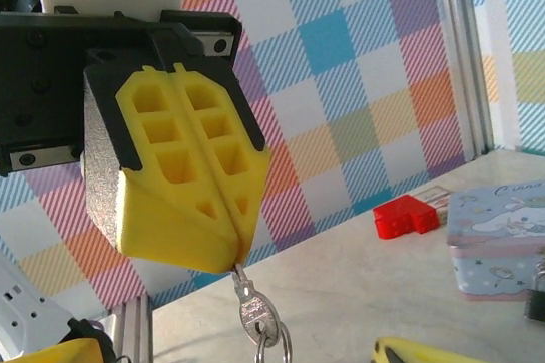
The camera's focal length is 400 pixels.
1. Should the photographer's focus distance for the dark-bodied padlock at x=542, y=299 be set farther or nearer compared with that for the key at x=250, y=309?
Farther
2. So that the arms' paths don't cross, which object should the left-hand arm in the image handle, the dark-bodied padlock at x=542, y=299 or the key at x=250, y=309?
The key
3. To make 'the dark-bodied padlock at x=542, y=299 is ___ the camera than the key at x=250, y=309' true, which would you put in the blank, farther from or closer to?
Farther from
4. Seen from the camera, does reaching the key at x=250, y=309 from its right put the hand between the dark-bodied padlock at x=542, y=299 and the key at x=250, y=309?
Yes
